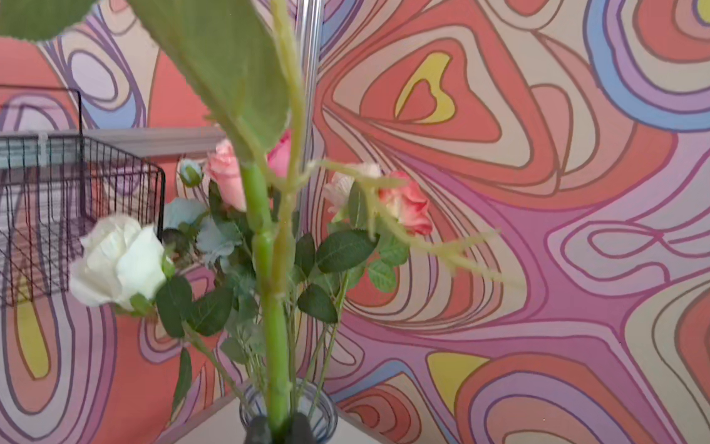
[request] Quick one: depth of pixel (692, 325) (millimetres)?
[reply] 560mm
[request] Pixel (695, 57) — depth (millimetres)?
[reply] 511mm
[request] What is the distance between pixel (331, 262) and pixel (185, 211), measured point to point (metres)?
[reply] 0.179m
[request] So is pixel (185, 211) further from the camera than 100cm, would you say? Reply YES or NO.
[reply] NO
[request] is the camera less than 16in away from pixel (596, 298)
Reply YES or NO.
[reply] NO
